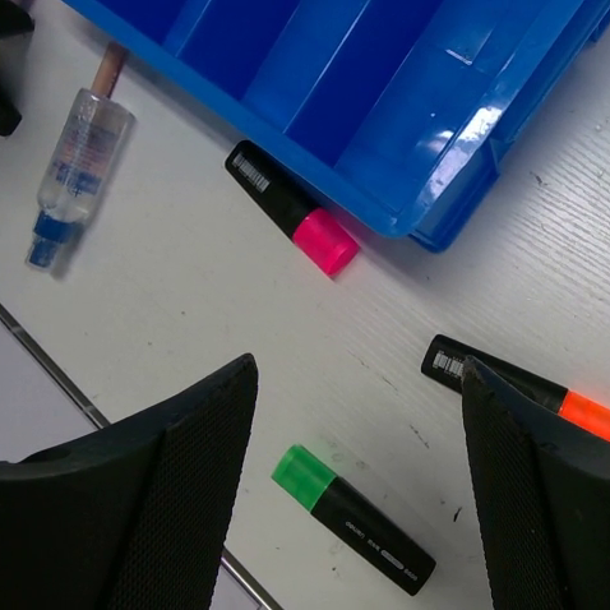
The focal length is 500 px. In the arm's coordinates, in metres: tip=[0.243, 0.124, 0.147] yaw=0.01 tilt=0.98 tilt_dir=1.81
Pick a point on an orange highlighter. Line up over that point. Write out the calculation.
Orange highlighter: pixel (446, 357)
Where the gripper would land: (443, 355)
Offset right in the image ~ 0.001 m
Offset up in the image ~ -0.001 m
Image right, in the arm's axes = (cos(yaw), sin(yaw)) = (cos(0.01), sin(0.01)) = (1.000, 0.010)
Image up, in the arm's axes = (-sin(yaw), cos(yaw)) = (-0.010, 1.000)
Move = offset right * image right + offset up * image up = 0.001 * (1.000, 0.010) + (-0.001) * (-0.010, 1.000) = (0.001, -0.001) m
Goal = tip + move = (0.243, 0.124) + (0.001, -0.001) = (0.244, 0.123) m
Length of the move = sqrt(0.001**2 + (-0.001)**2) = 0.001 m
Lined up to begin with (within 0.02 m)? 0.001 < 0.02, so yes
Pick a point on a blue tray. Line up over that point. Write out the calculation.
Blue tray: pixel (394, 102)
Where the gripper would land: (443, 355)
Offset right in the image ~ -0.029 m
Offset up in the image ~ 0.144 m
Image right, in the arm's axes = (cos(yaw), sin(yaw)) = (cos(0.01), sin(0.01)) = (1.000, 0.010)
Image up, in the arm's axes = (-sin(yaw), cos(yaw)) = (-0.010, 1.000)
Move = offset right * image right + offset up * image up = -0.029 * (1.000, 0.010) + 0.144 * (-0.010, 1.000) = (-0.030, 0.144) m
Goal = tip + move = (0.243, 0.124) + (-0.030, 0.144) = (0.213, 0.268) m
Length of the move = sqrt((-0.030)**2 + 0.144**2) = 0.147 m
Lined up to begin with (within 0.02 m)? 0.147 >= 0.02, so no
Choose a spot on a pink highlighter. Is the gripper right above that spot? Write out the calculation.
Pink highlighter: pixel (290, 207)
Where the gripper would land: (443, 355)
Offset right in the image ~ -0.090 m
Offset up in the image ~ 0.086 m
Image right, in the arm's axes = (cos(yaw), sin(yaw)) = (cos(0.01), sin(0.01)) = (1.000, 0.010)
Image up, in the arm's axes = (-sin(yaw), cos(yaw)) = (-0.010, 1.000)
Move = offset right * image right + offset up * image up = -0.090 * (1.000, 0.010) + 0.086 * (-0.010, 1.000) = (-0.091, 0.085) m
Goal = tip + move = (0.243, 0.124) + (-0.091, 0.085) = (0.152, 0.209) m
Length of the move = sqrt((-0.091)**2 + 0.085**2) = 0.125 m
Lined up (within 0.02 m)? 0.125 >= 0.02, so no
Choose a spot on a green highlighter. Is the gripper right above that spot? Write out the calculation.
Green highlighter: pixel (309, 481)
Where the gripper would land: (443, 355)
Offset right in the image ~ -0.078 m
Offset up in the image ~ -0.073 m
Image right, in the arm's axes = (cos(yaw), sin(yaw)) = (cos(0.01), sin(0.01)) = (1.000, 0.010)
Image up, in the arm's axes = (-sin(yaw), cos(yaw)) = (-0.010, 1.000)
Move = offset right * image right + offset up * image up = -0.078 * (1.000, 0.010) + (-0.073) * (-0.010, 1.000) = (-0.077, -0.074) m
Goal = tip + move = (0.243, 0.124) + (-0.077, -0.074) = (0.166, 0.050) m
Length of the move = sqrt((-0.077)**2 + (-0.074)**2) = 0.107 m
Lined up (within 0.02 m)? 0.107 >= 0.02, so no
